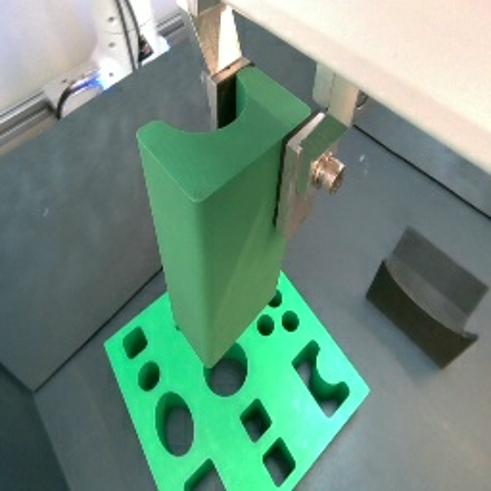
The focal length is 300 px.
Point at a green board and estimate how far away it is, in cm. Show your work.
Pixel: (300, 390)
Opposite edges: (134, 426), (341, 349)
Size in pixels = sqrt((341 - 134)^2 + (426 - 349)^2) = 221 px
Actual size: about 24.3 cm
Depth = focal length * actual size / size in pixels = 300 * 24.3 / 221 = 33.0 cm
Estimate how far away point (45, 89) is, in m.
0.72
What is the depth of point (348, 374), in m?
0.34
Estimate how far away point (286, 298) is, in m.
0.39
